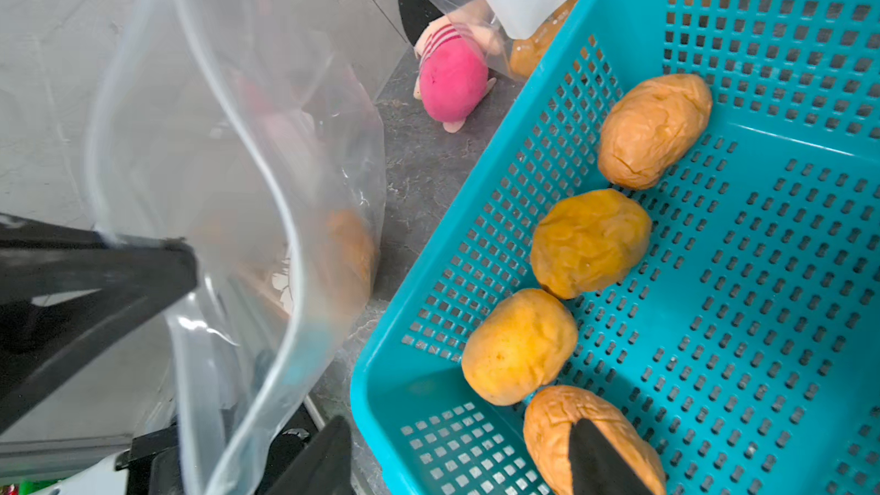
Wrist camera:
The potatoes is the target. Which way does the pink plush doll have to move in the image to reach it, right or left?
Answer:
right
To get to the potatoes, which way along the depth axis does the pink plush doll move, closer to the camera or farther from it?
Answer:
closer
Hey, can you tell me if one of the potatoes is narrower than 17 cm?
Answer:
yes
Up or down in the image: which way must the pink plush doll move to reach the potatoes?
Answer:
down
